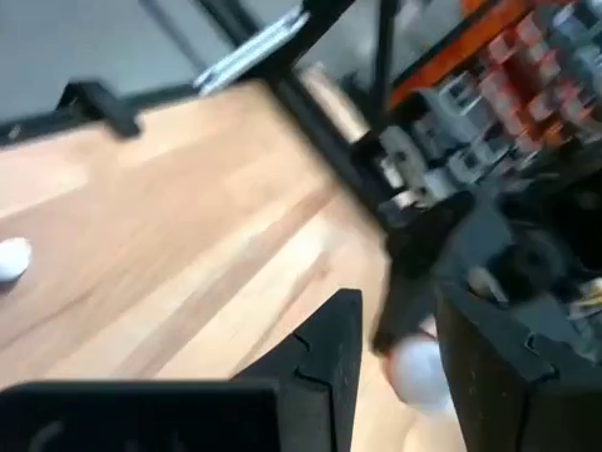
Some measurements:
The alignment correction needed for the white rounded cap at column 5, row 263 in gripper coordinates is 203 mm to the left and 39 mm down.
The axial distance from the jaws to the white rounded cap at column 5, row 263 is 101 mm.
